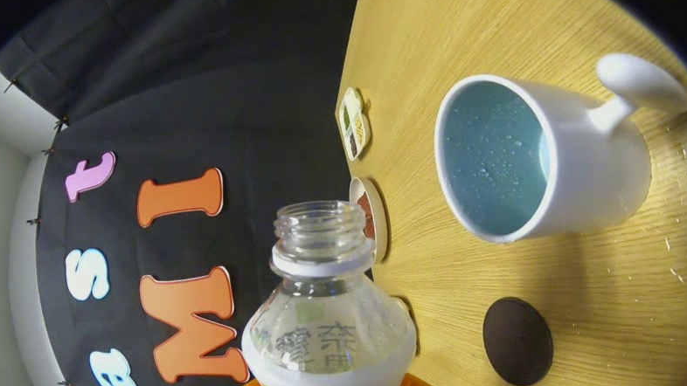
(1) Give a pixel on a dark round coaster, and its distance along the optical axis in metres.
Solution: 517,341, 0.190m
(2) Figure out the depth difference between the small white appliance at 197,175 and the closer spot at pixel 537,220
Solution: not in the image
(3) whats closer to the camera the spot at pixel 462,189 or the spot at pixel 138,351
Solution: the spot at pixel 462,189
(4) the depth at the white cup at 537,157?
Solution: around 0.150m
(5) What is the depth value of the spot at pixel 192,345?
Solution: around 0.605m
